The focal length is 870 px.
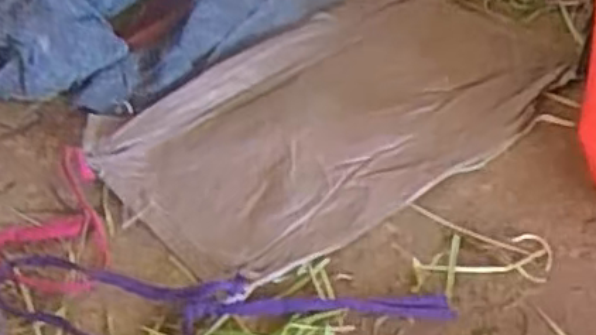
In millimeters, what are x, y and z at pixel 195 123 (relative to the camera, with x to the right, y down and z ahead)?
(-140, -60, 1201)

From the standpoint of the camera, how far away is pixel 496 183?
1.162 m

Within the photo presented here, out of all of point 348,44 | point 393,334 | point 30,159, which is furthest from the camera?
point 348,44

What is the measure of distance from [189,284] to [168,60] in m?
0.402

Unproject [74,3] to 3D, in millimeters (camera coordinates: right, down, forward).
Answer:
(-323, -236, 1271)

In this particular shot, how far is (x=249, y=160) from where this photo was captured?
1164 mm

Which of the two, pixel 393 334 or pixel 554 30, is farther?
pixel 554 30

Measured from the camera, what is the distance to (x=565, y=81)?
4.290ft

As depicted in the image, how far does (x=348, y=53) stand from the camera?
1355 millimetres

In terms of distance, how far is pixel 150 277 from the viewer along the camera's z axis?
102.6 centimetres

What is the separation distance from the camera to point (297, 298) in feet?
3.296

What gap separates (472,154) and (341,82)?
0.230 meters

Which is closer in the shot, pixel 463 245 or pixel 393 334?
pixel 393 334

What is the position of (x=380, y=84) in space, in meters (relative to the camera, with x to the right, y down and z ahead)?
(0.122, -0.123, 1.299)

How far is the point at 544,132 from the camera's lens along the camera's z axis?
1228 mm

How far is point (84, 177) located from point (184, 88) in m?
0.183

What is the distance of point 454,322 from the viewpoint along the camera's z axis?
3.253 ft

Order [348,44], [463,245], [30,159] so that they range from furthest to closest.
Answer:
[348,44], [30,159], [463,245]

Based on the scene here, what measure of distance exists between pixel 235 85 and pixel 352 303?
15.80 inches

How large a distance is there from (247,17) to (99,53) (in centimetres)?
22.6

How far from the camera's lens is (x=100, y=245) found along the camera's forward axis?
1066 mm

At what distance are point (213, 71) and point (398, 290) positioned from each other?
1.379 feet

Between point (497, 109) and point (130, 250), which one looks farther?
point (497, 109)
